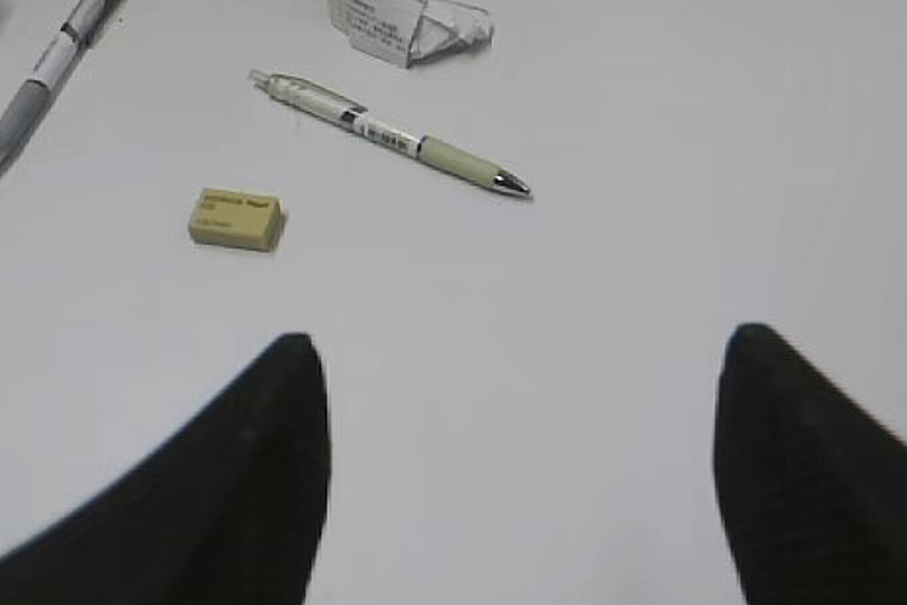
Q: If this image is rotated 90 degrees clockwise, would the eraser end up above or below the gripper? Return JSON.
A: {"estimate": "above"}
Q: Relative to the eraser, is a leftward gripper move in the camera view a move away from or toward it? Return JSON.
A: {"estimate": "toward"}
